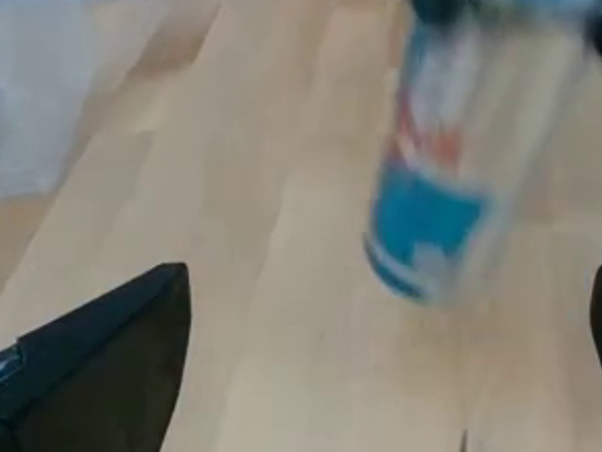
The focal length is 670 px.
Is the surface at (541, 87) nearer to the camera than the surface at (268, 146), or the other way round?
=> the surface at (541, 87)
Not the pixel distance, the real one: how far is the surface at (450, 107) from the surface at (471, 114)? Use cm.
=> 0.6 centimetres
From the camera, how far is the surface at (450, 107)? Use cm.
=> 19.0 centimetres
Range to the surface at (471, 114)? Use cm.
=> 18.9 centimetres
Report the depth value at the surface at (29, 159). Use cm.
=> 40.4 centimetres
